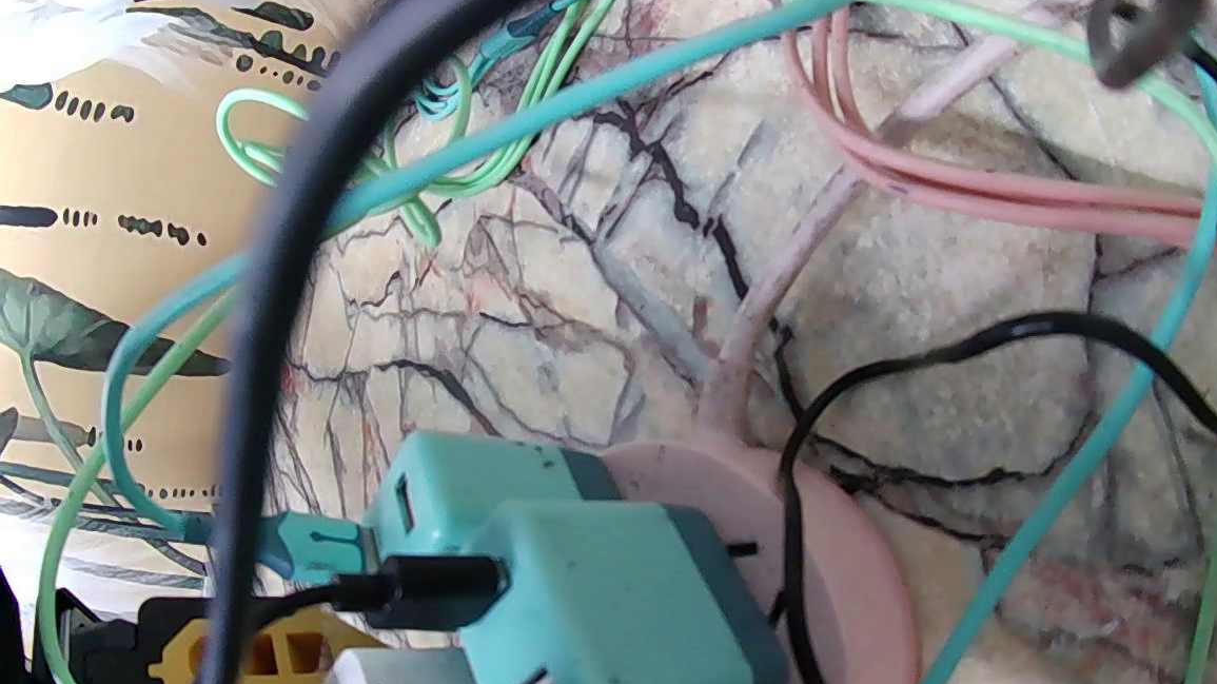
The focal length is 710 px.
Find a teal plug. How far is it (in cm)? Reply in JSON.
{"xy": [443, 487], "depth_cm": 12.1}
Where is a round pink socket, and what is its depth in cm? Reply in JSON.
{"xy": [859, 607], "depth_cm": 11.6}
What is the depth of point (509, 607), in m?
0.096
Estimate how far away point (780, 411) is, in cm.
15.8
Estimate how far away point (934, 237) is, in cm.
13.4
